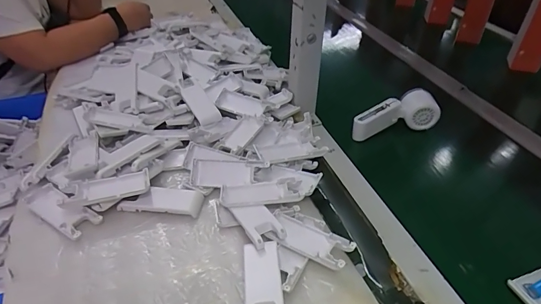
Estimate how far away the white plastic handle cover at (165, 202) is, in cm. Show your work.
Opposite edges: (122, 201), (201, 209)
Actual size ~ 10.3 cm
Size in the image = sqrt((201 - 122)**2 + (209 - 201)**2) = 79 px
Focal length ~ 370 px
Depth = focal length * actual size / size in the image = 370 * 10.3 / 79 = 48.2 cm
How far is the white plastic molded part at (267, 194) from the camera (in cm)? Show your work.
Opposite edges: (220, 203), (304, 194)
Actual size ~ 10.7 cm
Size in the image = sqrt((304 - 220)**2 + (203 - 194)**2) = 84 px
Depth = focal length * actual size / size in the image = 370 * 10.7 / 84 = 47.1 cm
